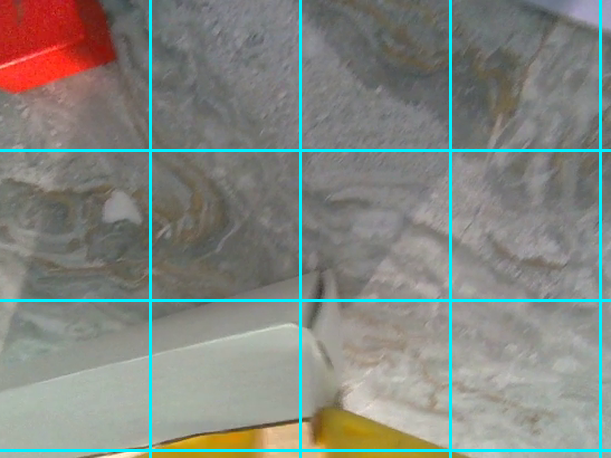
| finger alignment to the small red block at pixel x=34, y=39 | Left: 4.5 inches; up: 3.2 inches |
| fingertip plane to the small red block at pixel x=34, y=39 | 5.9 inches |
